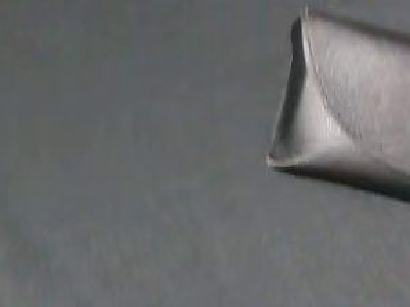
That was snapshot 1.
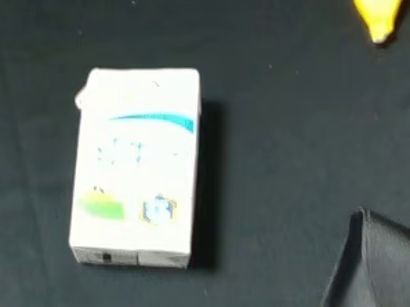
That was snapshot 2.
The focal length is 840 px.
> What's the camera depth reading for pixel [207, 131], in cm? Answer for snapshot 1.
Its depth is about 40.8 cm.
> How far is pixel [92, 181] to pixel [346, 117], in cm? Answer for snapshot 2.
The distance is about 16.3 cm.
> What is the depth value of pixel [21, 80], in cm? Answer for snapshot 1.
Approximately 42.7 cm.
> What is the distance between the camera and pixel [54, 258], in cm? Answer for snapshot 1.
It's 38.9 cm away.
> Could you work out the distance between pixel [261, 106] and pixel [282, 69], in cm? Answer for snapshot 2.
Straight line: 2.8 cm.
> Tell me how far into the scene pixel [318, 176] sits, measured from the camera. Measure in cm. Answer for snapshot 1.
Its depth is about 38.9 cm.
